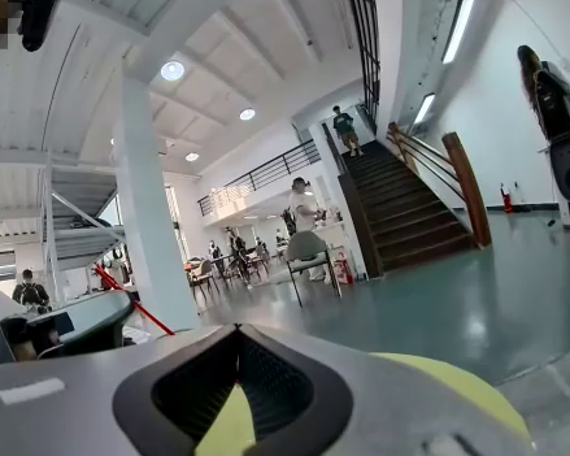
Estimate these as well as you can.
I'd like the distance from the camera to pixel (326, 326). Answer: Maybe 148.0 cm.
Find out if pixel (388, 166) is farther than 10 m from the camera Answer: nope
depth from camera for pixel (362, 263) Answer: Looks like 229.4 cm.
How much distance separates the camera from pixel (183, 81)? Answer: About 441.2 cm.
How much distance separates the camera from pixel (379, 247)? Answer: The camera is 252.6 cm from pixel (379, 247).
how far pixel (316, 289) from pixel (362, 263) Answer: Just about 66.9 cm.
